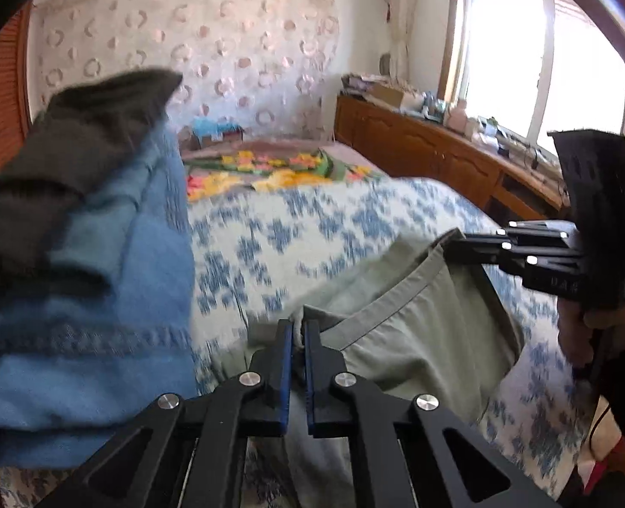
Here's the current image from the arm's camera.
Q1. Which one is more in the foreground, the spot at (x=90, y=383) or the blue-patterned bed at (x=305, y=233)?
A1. spot at (x=90, y=383)

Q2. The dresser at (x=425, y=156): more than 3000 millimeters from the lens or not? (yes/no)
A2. No

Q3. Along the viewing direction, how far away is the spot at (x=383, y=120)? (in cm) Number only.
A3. 165.3

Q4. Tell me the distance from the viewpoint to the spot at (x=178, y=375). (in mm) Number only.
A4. 102

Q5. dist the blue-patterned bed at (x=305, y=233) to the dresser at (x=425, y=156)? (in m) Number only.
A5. 1.481

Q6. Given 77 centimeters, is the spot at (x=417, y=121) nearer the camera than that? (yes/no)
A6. No

